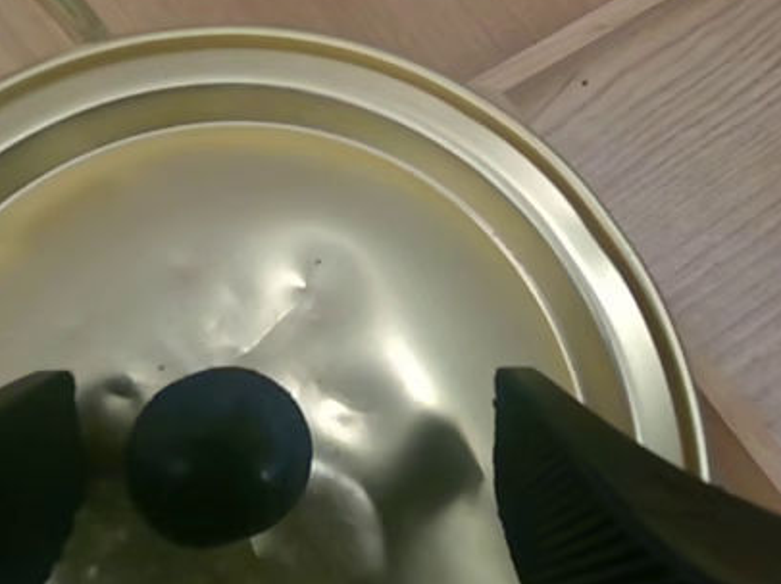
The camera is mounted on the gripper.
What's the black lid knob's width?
around 30 mm

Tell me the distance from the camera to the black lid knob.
around 119 mm

